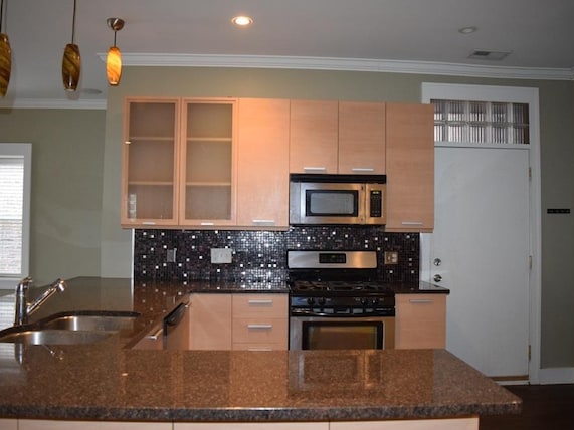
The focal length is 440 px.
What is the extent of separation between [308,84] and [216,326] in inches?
80.6

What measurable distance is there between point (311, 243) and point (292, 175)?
0.63m

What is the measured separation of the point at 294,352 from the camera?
1.45 m

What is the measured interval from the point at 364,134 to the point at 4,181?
3922 mm

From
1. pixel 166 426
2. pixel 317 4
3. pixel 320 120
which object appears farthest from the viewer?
pixel 320 120

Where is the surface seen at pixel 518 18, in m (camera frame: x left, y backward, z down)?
(-1.50, -2.83, -1.27)

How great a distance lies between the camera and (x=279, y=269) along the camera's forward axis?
3565 mm

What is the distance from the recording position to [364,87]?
364 centimetres

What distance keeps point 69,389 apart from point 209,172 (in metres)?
2.37

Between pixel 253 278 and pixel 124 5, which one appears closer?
pixel 124 5

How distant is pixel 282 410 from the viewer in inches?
39.4

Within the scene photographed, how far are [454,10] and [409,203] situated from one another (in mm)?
1338

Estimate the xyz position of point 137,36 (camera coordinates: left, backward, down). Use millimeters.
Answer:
(1093, -3200, -1301)

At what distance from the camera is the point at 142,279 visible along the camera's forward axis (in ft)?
11.4

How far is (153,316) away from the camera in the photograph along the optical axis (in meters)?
2.07

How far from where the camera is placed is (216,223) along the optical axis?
3284mm

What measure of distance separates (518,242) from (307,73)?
7.46ft

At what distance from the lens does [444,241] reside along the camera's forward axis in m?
3.65

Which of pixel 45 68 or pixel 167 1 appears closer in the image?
pixel 167 1

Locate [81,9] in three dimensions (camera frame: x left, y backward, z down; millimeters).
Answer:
(1304, -2791, -1307)

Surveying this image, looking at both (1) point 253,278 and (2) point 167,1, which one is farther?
(1) point 253,278

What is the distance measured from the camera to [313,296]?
297 cm

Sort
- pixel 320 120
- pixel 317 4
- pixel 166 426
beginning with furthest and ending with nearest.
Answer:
1. pixel 320 120
2. pixel 317 4
3. pixel 166 426
